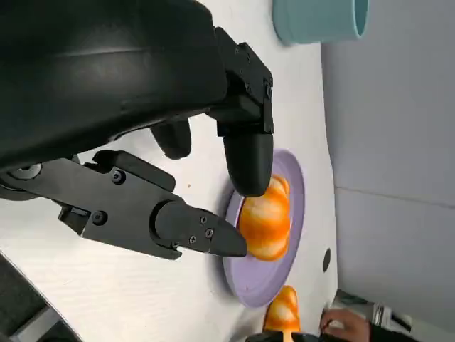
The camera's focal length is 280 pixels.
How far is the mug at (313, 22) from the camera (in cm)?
32.3
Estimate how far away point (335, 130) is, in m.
0.565
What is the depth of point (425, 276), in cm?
59.8
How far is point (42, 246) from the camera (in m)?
0.161
